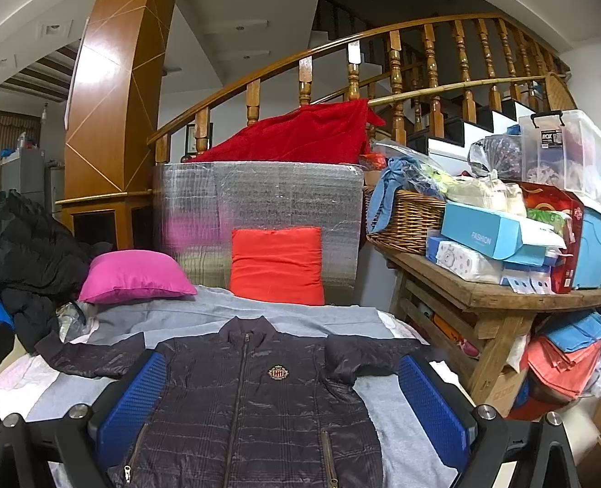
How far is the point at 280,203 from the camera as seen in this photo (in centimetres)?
129.3

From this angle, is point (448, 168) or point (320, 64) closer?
point (448, 168)

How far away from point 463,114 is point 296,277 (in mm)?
1413

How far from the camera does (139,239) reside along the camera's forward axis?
1.179 metres

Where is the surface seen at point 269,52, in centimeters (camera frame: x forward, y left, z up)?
(339.0, 38.8, 282.5)

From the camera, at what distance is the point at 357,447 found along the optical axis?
1.269ft

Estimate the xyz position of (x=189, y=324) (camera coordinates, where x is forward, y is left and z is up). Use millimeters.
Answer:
(819, 355, -256)

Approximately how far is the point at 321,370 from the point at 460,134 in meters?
1.497

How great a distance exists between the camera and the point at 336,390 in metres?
0.538

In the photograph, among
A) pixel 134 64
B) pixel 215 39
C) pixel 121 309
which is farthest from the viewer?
pixel 215 39

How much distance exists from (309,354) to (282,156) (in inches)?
35.73

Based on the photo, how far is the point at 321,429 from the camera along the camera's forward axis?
17.22 inches

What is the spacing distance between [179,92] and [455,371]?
4930mm

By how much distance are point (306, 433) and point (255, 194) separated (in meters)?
1.046

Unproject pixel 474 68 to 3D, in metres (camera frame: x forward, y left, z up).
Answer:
(2.238, -1.975, 2.009)

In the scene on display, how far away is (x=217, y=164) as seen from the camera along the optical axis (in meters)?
1.220

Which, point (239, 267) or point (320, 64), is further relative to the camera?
point (320, 64)

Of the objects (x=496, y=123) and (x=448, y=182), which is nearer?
(x=448, y=182)

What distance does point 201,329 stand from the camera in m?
0.805

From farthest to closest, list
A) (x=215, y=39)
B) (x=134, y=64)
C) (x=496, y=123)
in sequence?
(x=215, y=39), (x=496, y=123), (x=134, y=64)

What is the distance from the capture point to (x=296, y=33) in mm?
2891

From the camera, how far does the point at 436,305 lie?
1.076 metres

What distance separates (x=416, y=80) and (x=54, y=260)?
11.085 ft
